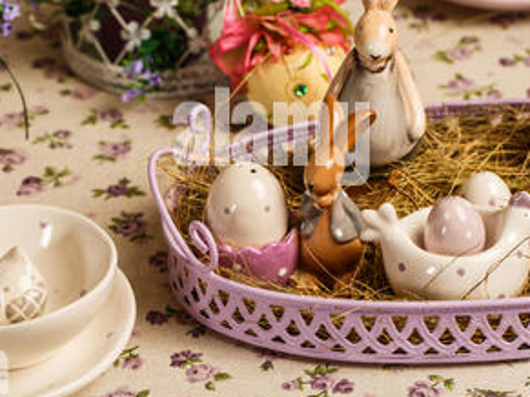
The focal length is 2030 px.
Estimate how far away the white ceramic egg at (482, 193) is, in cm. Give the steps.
Opposite edges: (468, 176), (506, 207)
Real size ≈ 2.7 cm
Size in the image = √((506 - 468)² + (207 - 176)²) = 49 px
Depth = focal length · real size / size in the image = 2030 · 2.7 / 49 = 111.9 cm
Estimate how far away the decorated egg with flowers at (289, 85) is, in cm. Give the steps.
Opposite edges: (245, 84), (344, 58)
Real size ≈ 6.4 cm
Size in the image = √((344 - 245)² + (84 - 58)²) = 102 px
Depth = focal length · real size / size in the image = 2030 · 6.4 / 102 = 127.4 cm
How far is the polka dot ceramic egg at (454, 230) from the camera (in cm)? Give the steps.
Opposite edges: (423, 231), (486, 231)
Real size ≈ 3.4 cm
Size in the image = 486 - 423 = 63 px
Depth = focal length · real size / size in the image = 2030 · 3.4 / 63 = 109.6 cm
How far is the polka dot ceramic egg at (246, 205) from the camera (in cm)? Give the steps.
Opposite edges: (244, 161), (244, 247)
Real size ≈ 4.6 cm
Size in the image = 247 - 161 = 86 px
Depth = focal length · real size / size in the image = 2030 · 4.6 / 86 = 108.6 cm
